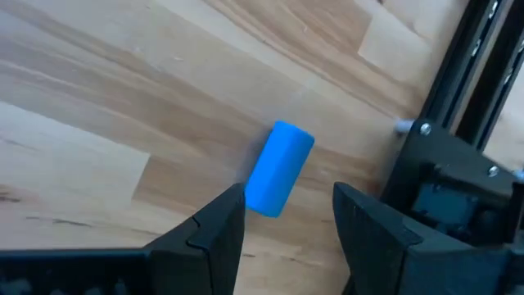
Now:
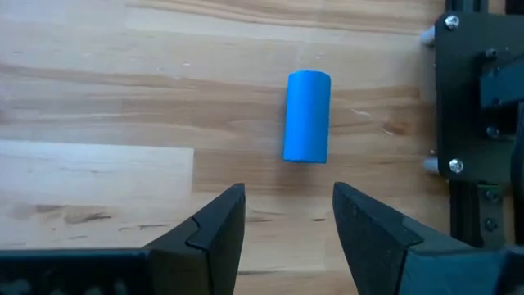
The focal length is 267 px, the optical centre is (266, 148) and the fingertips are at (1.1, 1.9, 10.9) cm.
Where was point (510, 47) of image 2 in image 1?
[450, 166]
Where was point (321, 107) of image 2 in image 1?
[295, 168]
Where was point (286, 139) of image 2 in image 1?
[250, 181]
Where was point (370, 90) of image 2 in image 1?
[338, 154]
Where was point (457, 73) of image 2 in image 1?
[409, 171]
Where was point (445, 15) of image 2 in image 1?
[423, 121]
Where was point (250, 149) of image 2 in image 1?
[210, 174]
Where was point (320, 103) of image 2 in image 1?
[296, 164]
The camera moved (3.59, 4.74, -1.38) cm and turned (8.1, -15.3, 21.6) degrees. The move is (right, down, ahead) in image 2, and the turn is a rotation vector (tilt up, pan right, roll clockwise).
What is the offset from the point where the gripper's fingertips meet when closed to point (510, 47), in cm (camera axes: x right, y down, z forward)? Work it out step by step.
Same point in image 1: (450, 166)
Lens distortion: small
Corrected for the turn = (450, 166) rotated by (-8.1, 15.3, -21.6) degrees = (580, 109)
Disparity in x = 580 - 510 = 70 px
Pixels from centre = 580 - 266 = 314 px
Depth = (focal length · move right - pixels from centre · move ahead) / disparity = (267 · 3.59 - 314 · (-1.38)) / 70 = (958.53 - (-433.32)) / 70 = 1391.85 / 70 = 19.9 cm
Right of the camera ≈ 18.4 cm
Down from the camera ≈ -7.6 cm
Offset = (right, down, depth) - fingertips = (18.4, -7.6, 19.9) - (1.1, 1.9, 10.9) = (17.3, -9.5, 9.0) cm
Would closing now pinch that exact spot? no
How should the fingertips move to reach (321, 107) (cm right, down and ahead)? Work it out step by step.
Same point in image 1: (295, 168)
Lens distortion: small
Corrected for the turn = (295, 168) rotated by (-8.1, 15.3, -21.6) degrees = (384, 181)
Disparity in y = 181 - 107 = 74 px
Pixels from centre = 181 - 148 = 33 px
Depth = (focal length · move down - pixels from centre · move ahead) / disparity = (267 · 4.74 - 33 · (-1.38)) / 74 = (1265.58 - (-45.54)) / 74 = 1311.12 / 74 = 17.7 cm
Right of the camera = (x - centre x) · depth / focal length = (321 - 266) · 17.7 / 267 = 3.6 cm
Down from the camera = (y - centre y) · depth / focal length = (107 - 148) · 17.7 / 267 = -2.7 cm
Offset = (right, down, depth) - fingertips = (3.6, -2.7, 17.7) - (1.1, 1.9, 10.9) = (2.5, -4.6, 6.8) cm
Would closing now pinch that exact spot? no
